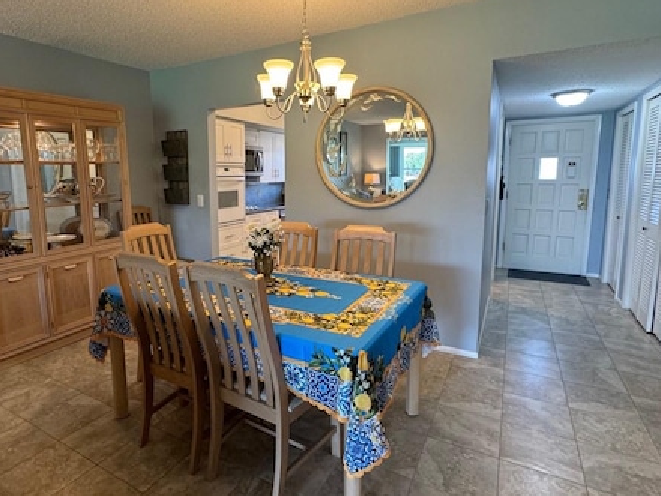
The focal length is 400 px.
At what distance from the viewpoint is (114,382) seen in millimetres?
2170

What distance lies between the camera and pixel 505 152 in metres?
5.62

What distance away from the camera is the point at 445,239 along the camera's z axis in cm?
309

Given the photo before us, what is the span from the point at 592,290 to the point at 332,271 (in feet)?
12.4

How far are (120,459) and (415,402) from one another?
159cm

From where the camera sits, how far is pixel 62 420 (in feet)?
7.15

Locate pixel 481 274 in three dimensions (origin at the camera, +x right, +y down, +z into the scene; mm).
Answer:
(1071, 180, 3074)

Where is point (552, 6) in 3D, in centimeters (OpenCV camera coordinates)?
(135, -150, 257)

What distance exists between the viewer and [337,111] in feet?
10.7

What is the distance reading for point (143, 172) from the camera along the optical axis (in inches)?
161

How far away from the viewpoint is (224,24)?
2.88 meters

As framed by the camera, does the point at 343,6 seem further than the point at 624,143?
No

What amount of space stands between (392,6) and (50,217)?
3022 millimetres

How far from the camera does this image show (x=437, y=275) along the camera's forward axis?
3.16 meters

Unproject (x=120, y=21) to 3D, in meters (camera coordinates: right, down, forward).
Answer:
(-1.56, -1.68, 2.70)

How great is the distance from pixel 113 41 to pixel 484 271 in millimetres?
3610

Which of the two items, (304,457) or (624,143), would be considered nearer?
(304,457)

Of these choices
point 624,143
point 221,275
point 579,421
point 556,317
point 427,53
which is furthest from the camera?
point 624,143

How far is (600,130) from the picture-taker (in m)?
5.19

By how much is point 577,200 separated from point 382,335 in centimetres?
490

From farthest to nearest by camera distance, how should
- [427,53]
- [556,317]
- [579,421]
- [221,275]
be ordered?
[556,317], [427,53], [579,421], [221,275]

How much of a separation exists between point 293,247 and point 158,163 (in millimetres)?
2403

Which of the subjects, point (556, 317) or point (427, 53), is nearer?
point (427, 53)
